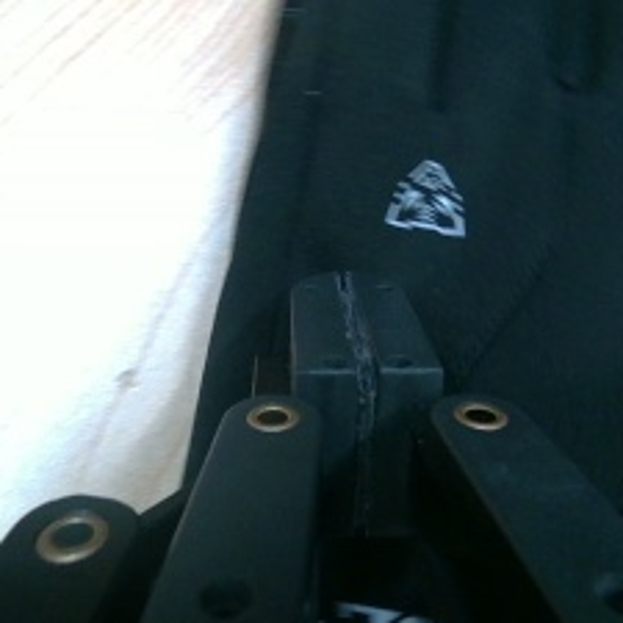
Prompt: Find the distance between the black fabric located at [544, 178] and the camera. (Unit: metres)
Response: ~0.13 meters

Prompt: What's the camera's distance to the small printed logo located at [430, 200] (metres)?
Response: ~0.12 meters

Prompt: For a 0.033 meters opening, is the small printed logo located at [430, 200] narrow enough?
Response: Yes

